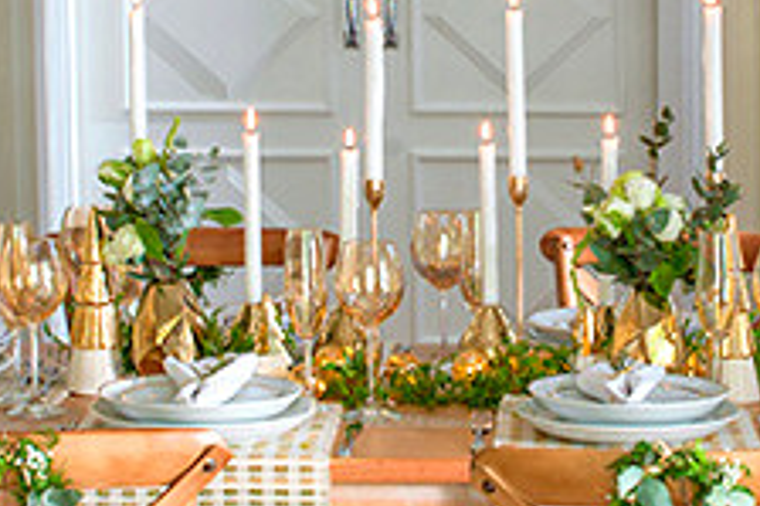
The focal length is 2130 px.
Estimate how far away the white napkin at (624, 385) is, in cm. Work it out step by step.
Edge pixels: (574, 378), (664, 378)
Physical span ≈ 10.1 cm
Span in the image = 664 - 574 = 90 px
Distance from the camera = focal length × physical span / span in the image = 2130 × 10.1 / 90 = 239.0 cm
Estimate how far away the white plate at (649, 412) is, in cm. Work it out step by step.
Edge pixels: (531, 401), (730, 401)
Physical span ≈ 21.8 cm
Span in the image = 730 - 531 = 199 px
Distance from the camera = focal length × physical span / span in the image = 2130 × 21.8 / 199 = 233.3 cm
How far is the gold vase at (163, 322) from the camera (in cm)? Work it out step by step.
Edge pixels: (160, 282), (160, 373)
Physical span ≈ 12.0 cm
Span in the image = 373 - 282 = 91 px
Distance from the camera = focal length × physical span / span in the image = 2130 × 12.0 / 91 = 280.9 cm
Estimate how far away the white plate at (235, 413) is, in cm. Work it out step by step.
Edge pixels: (96, 405), (309, 400)
Physical span ≈ 24.2 cm
Span in the image = √((309 - 96)² + (405 - 400)²) = 213 px
Distance from the camera = focal length × physical span / span in the image = 2130 × 24.2 / 213 = 242.0 cm
